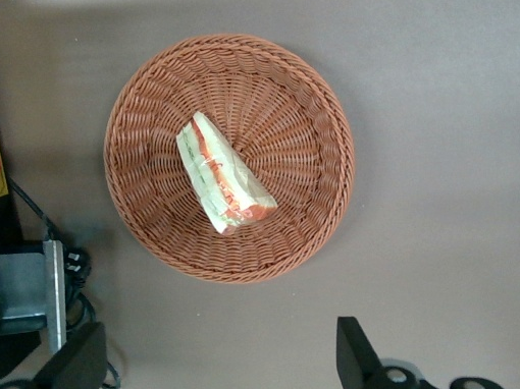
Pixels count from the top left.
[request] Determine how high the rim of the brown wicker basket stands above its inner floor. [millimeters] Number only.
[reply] 42
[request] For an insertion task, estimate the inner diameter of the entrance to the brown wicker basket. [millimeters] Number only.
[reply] 275
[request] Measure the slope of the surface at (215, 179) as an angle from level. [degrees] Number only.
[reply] 38
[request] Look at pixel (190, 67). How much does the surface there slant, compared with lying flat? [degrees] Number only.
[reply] 60
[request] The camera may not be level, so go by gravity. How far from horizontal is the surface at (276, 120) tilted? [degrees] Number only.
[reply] 8
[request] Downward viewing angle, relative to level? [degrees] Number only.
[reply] 74
